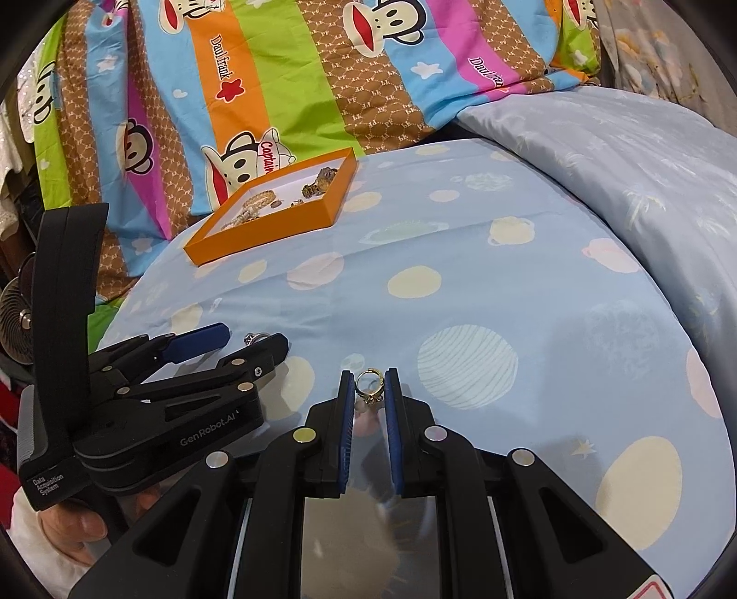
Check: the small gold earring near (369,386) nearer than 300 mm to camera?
yes
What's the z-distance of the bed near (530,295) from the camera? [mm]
147
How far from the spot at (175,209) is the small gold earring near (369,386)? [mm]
708
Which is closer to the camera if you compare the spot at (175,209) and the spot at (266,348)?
spot at (266,348)
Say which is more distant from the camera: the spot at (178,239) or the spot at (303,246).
spot at (178,239)
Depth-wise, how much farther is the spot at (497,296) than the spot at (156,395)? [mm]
62
